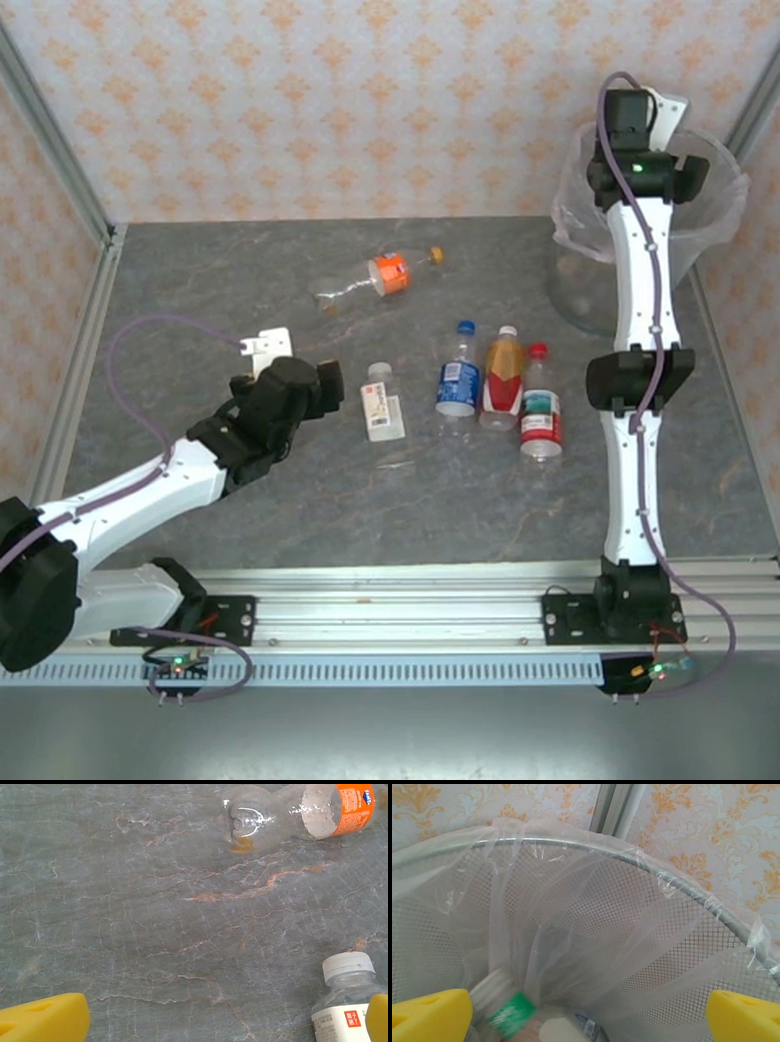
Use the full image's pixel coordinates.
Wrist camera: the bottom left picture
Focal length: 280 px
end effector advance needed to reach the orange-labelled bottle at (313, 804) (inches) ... 9.9
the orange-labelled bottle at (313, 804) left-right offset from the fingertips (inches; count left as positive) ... -3.6
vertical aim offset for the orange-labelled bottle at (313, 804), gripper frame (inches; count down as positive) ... -1.5
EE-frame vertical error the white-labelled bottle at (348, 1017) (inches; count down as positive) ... +3.4
